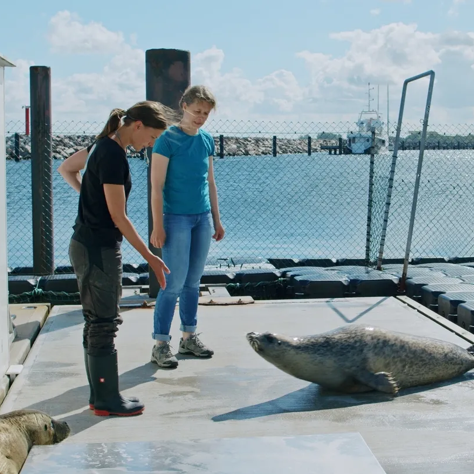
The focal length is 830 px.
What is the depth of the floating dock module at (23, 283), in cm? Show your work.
Edge pixels: (7, 284), (37, 284)
Physical size ≈ 34.5 cm
Apparent size = 37 - 7 = 30 px
Distance from the camera = focal length * physical size / apparent size = 830 * 34.5 / 30 = 954.5 cm
